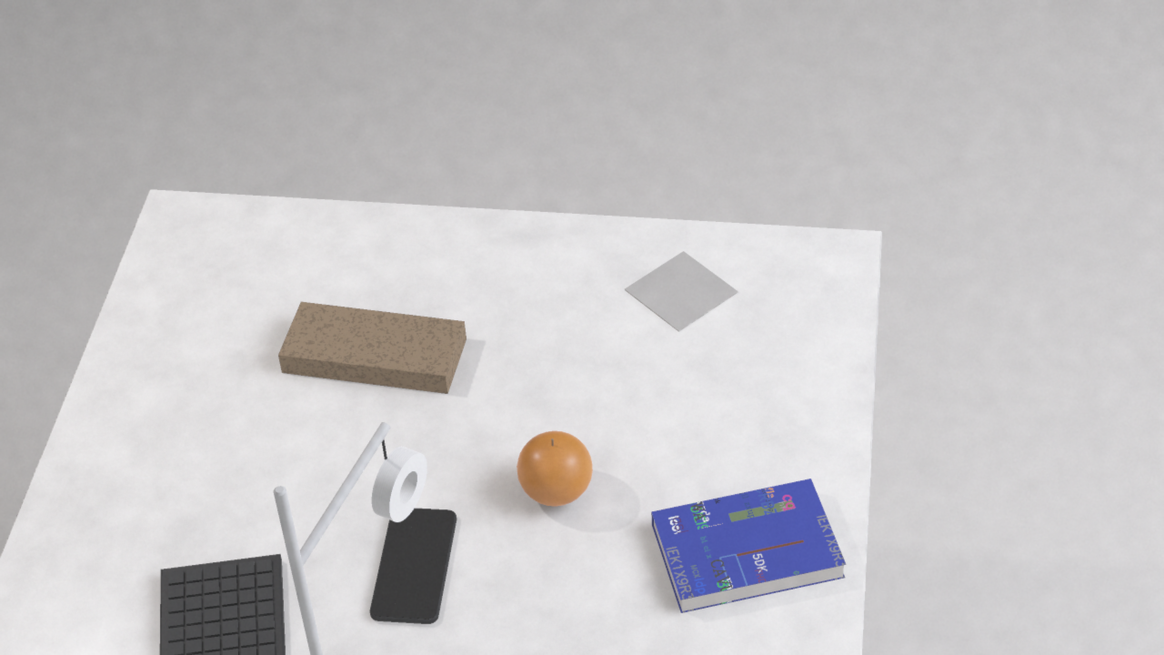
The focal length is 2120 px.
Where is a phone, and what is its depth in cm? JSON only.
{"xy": [414, 568], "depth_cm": 228.6}
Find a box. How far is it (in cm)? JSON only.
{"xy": [373, 347], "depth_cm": 248.8}
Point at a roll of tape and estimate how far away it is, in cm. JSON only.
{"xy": [399, 484], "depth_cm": 191.7}
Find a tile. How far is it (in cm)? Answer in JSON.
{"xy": [681, 291], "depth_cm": 257.5}
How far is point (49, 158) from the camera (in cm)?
423.0
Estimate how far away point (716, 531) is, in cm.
228.4
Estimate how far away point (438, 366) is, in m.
2.463
